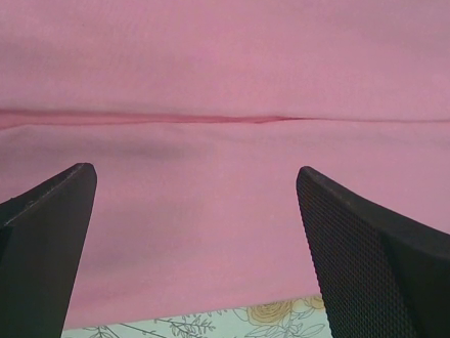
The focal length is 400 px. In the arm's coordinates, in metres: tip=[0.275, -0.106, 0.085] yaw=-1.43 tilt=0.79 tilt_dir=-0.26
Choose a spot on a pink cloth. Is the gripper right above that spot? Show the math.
Pink cloth: at (203, 45)
Spot straight below the gripper: (146, 139)
Offset right in the picture ≈ 0.031 m
Offset up in the picture ≈ 0.049 m
Picture right, in the arm's axes = (cos(yaw), sin(yaw)) = (cos(-1.43), sin(-1.43)) = (0.140, -0.990)
Picture up, in the arm's axes = (-sin(yaw), cos(yaw)) = (0.990, 0.140)
Move = offset right × picture right + offset up × picture up = 0.031 × (0.140, -0.990) + 0.049 × (0.990, 0.140) = (0.053, -0.024) m
Target = tip + move = (0.275, -0.106) + (0.053, -0.024) = (0.328, -0.130) m
Length of the move = √(0.053² + (-0.024)²) = 0.058 m
Lined up (within 0.02 m)? 0.058 ≥ 0.02, so no
